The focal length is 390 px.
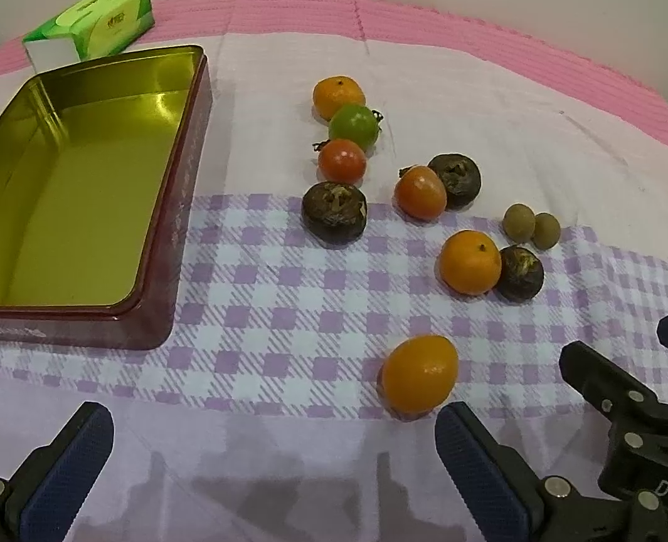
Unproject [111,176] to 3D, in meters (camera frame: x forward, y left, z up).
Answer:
(0.246, 0.161, 0.073)

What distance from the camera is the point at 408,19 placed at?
0.430 meters

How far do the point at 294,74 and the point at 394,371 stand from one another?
11.14 inches

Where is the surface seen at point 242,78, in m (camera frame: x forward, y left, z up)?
(0.321, 0.079, 0.180)

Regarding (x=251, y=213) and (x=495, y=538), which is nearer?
(x=495, y=538)

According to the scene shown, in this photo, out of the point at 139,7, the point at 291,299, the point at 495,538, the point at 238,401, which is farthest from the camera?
the point at 139,7

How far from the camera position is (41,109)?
0.265 metres

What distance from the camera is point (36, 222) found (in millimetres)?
220

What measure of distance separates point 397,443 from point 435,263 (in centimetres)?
11.2

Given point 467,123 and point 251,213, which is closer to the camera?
point 251,213

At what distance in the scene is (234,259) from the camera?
0.224m

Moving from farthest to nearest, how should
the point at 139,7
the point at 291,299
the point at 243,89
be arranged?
1. the point at 139,7
2. the point at 243,89
3. the point at 291,299

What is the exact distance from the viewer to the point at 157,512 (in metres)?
0.150

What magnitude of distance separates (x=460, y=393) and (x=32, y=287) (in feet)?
0.893

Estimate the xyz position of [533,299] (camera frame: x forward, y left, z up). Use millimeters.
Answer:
(237, -136, -17)

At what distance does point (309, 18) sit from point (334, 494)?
1.580 ft

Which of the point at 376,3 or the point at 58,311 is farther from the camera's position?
the point at 376,3

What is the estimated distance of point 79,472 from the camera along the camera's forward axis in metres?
0.072

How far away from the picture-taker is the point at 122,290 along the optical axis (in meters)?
0.204

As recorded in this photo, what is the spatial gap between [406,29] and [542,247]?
1.069 ft

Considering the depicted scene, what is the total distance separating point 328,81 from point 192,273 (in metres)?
0.181

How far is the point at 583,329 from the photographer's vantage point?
231 mm

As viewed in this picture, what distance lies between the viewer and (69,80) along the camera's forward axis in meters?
0.255
